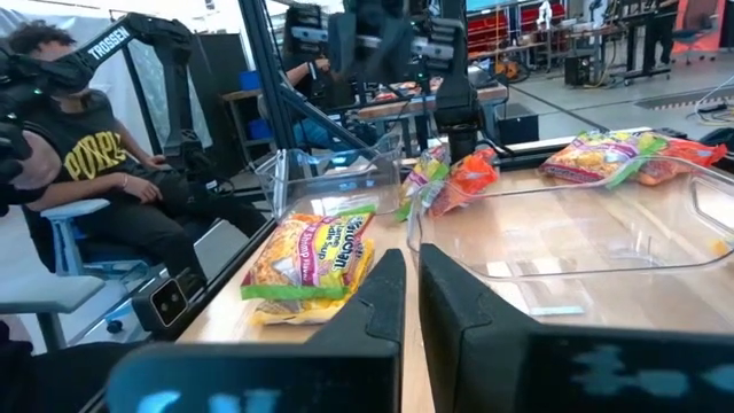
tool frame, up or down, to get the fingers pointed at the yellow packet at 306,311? Down.
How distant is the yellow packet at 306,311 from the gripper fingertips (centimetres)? Roughly 28.8 centimetres.
